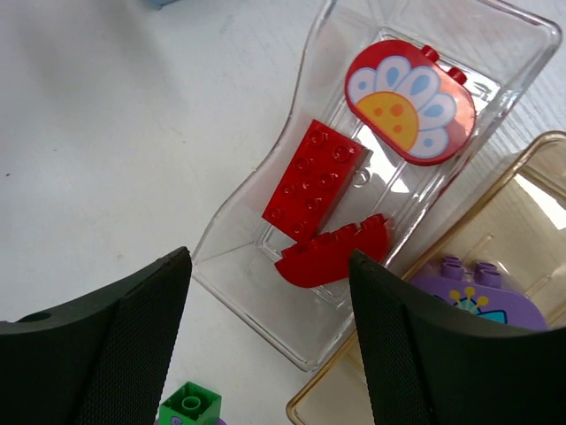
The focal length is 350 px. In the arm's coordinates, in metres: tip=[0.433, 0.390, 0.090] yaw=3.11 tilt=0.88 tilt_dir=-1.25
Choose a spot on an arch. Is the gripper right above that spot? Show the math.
Arch: pixel (334, 257)
Going straight down, the gripper lands at: (302, 242)
Error right in the image ≈ 0.020 m
Error up in the image ≈ -0.005 m
Image right, in the arm's axes = (cos(yaw), sin(yaw)) = (cos(3.11), sin(3.11)) = (-1.000, 0.032)
Image up, in the arm's axes = (-sin(yaw), cos(yaw)) = (-0.032, -1.000)
Move = error right * image right + error up * image up = 0.020 * (-1.000, 0.032) + (-0.005) * (-0.032, -1.000) = (-0.020, 0.006) m
New position = tip + move = (0.433, 0.390) + (-0.020, 0.006) = (0.413, 0.396) m
Length of the move = sqrt((-0.020)^2 + 0.006^2) = 0.021 m
Lined up (within 0.02 m)? 0.021 >= 0.02, so no
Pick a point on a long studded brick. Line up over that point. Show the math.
Long studded brick: pixel (314, 181)
Going straight down, the gripper lands at: (302, 242)
Error right in the image ≈ 0.005 m
Error up in the image ≈ 0.032 m
Image right, in the arm's axes = (cos(yaw), sin(yaw)) = (cos(3.11), sin(3.11)) = (-1.000, 0.032)
Image up, in the arm's axes = (-sin(yaw), cos(yaw)) = (-0.032, -1.000)
Move = error right * image right + error up * image up = 0.005 * (-1.000, 0.032) + 0.032 * (-0.032, -1.000) = (-0.006, -0.032) m
New position = tip + move = (0.433, 0.390) + (-0.006, -0.032) = (0.427, 0.358) m
Length of the move = sqrt((-0.006)^2 + (-0.032)^2) = 0.033 m
Lined up already (within 0.02 m)? 0.033 >= 0.02, so no
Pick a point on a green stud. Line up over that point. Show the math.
Green stud: pixel (190, 409)
Going straight down, the gripper lands at: (302, 242)
Error right in the image ≈ -0.088 m
Error up in the image ≈ -0.128 m
Image right, in the arm's axes = (cos(yaw), sin(yaw)) = (cos(3.11), sin(3.11)) = (-1.000, 0.032)
Image up, in the arm's axes = (-sin(yaw), cos(yaw)) = (-0.032, -1.000)
Move = error right * image right + error up * image up = -0.088 * (-1.000, 0.032) + (-0.128) * (-0.032, -1.000) = (0.092, 0.125) m
New position = tip + move = (0.433, 0.390) + (0.092, 0.125) = (0.525, 0.515) m
Length of the move = sqrt(0.092^2 + 0.125^2) = 0.155 m
Lined up already (within 0.02 m)? 0.155 >= 0.02, so no
